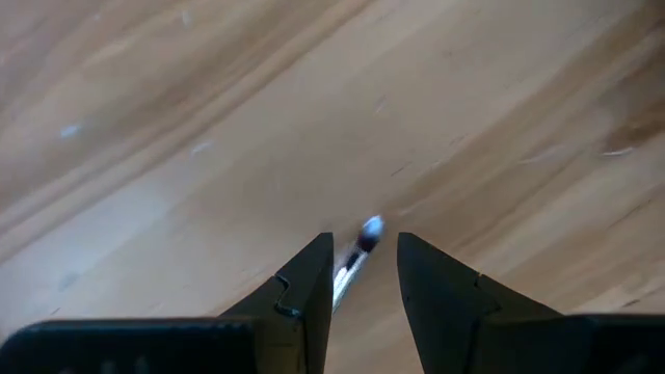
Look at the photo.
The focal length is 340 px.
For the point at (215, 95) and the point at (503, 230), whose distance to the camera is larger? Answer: point at (503, 230)
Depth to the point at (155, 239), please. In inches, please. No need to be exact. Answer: 4
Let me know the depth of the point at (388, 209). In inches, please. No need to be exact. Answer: 4
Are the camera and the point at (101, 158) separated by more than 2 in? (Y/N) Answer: Y
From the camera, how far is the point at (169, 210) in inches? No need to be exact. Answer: 4
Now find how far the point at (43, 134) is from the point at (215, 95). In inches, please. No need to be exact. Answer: 2
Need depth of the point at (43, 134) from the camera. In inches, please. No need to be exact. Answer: 4
